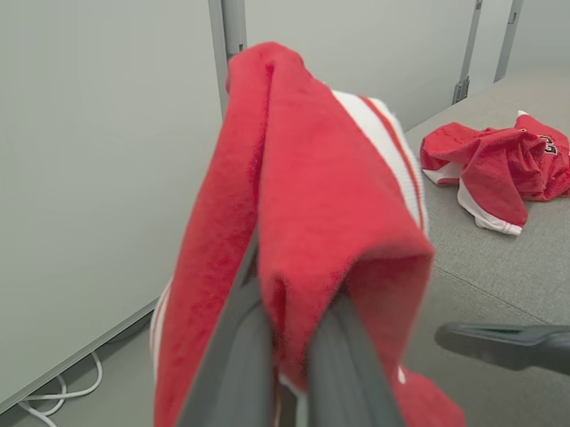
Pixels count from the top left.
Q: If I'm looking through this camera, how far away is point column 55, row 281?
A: Roughly 60.9 centimetres
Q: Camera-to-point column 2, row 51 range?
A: Roughly 45.1 centimetres
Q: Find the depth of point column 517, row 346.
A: Roughly 13.2 centimetres
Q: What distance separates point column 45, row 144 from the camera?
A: Roughly 52.5 centimetres
